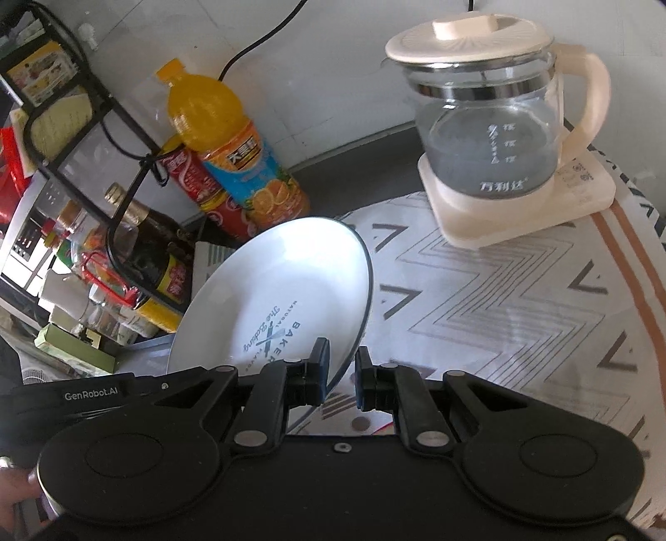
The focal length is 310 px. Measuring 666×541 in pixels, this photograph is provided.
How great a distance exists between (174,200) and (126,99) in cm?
19.8

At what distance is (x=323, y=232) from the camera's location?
0.647 feet

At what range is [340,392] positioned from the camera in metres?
0.287

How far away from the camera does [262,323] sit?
20.3cm

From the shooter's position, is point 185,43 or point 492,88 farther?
point 185,43

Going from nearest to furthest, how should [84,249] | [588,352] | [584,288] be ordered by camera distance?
[588,352] < [584,288] < [84,249]

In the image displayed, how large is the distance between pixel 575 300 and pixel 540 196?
0.108m

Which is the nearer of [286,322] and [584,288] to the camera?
[286,322]

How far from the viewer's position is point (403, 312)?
30.5 cm

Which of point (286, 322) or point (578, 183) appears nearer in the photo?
point (286, 322)

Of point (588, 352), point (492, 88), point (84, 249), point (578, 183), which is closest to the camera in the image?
point (492, 88)

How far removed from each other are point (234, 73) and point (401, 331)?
0.367 meters

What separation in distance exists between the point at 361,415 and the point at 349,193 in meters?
0.288

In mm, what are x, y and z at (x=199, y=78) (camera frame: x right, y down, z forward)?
(-159, -218, 266)

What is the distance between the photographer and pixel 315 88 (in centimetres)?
35.0

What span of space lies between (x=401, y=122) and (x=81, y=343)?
0.683 meters

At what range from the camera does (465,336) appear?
265 mm

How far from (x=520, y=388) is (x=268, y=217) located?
357 mm

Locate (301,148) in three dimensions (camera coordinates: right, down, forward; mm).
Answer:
(-59, -187, 427)

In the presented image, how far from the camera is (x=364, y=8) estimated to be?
0.260 m

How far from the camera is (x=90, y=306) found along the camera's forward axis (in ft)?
1.391

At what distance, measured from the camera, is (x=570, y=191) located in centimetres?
26.1

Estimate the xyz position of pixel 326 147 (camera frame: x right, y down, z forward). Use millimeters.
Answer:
(-24, -187, 429)
